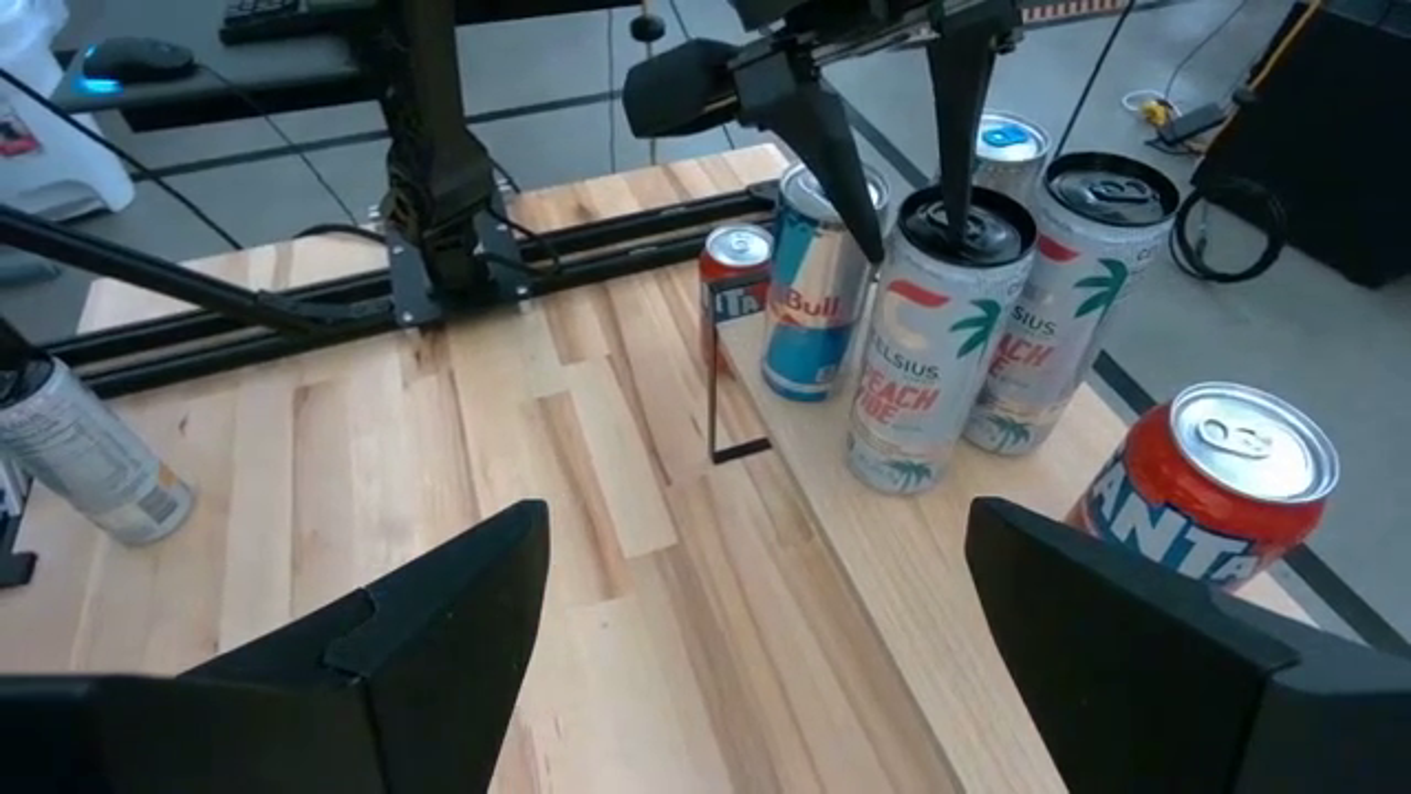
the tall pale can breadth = 0.050 m
